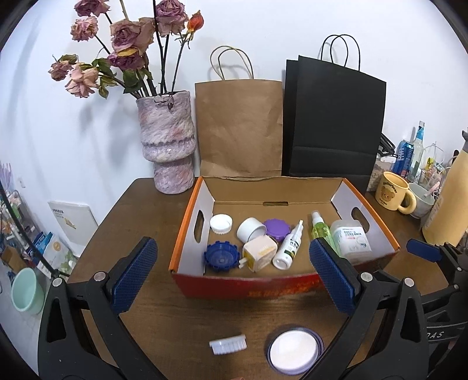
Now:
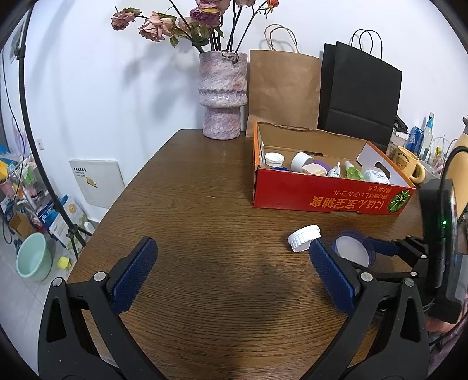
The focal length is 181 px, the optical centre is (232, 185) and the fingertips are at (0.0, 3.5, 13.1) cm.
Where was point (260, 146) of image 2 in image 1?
[199, 215]
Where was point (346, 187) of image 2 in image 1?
[291, 282]
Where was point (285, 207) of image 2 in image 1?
[218, 298]
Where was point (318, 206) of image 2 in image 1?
[258, 296]
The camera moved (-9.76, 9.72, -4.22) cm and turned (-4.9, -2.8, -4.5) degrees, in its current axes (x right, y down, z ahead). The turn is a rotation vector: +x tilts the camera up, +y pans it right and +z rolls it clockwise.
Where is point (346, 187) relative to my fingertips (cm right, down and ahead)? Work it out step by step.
In image 1: (291, 282)
Lens distortion: too large to triangulate
Depth by eye: about 22.4 cm
Right of the camera: about 16.4 cm
Down from the camera: about 0.3 cm
From the fingertips = (right, down, depth) - fingertips = (16.4, 0.3, 22.4) - (0.0, 3.5, 13.1) = (16.4, -3.2, 9.3) cm
Between the fingers? no
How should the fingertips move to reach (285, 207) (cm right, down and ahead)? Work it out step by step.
In image 1: (218, 298)
Lens distortion: too large to triangulate
Depth by eye: about 26.1 cm
Right of the camera: about 7.9 cm
Down from the camera: about 3.4 cm
From the fingertips = (right, down, depth) - fingertips = (7.9, 3.4, 26.1) - (0.0, 3.5, 13.1) = (7.9, -0.1, 13.0) cm
Between the fingers? no
